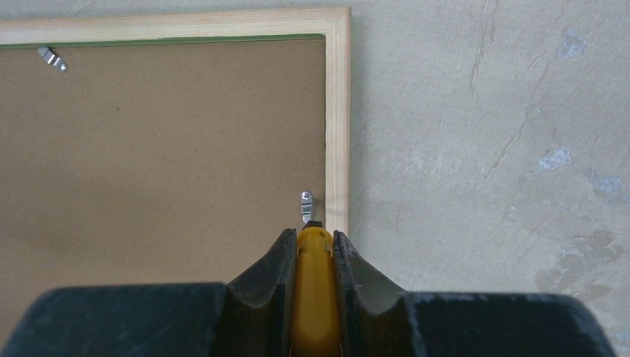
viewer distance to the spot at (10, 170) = 0.236 m
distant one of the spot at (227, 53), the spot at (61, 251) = The spot at (61, 251)
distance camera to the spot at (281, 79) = 0.207 m
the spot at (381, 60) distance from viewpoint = 0.206 m
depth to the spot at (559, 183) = 0.207 m
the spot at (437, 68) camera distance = 0.203 m
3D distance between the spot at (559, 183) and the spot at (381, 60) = 0.140 m
